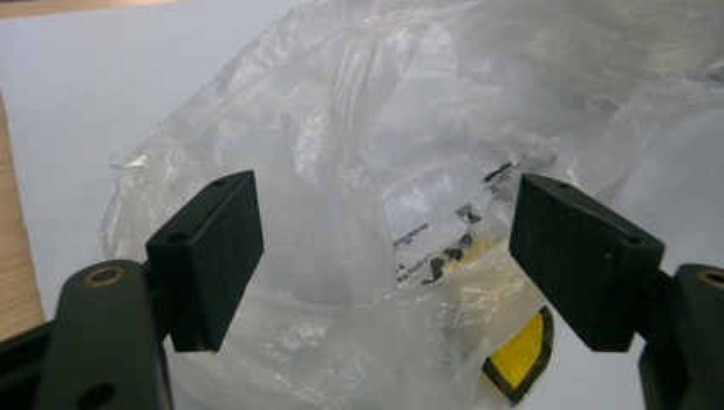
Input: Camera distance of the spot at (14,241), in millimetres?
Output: 208 mm.
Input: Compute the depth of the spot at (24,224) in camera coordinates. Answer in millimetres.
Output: 206 mm.
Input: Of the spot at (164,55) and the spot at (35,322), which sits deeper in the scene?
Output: The spot at (164,55).
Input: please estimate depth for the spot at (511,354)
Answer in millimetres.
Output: 190 mm.
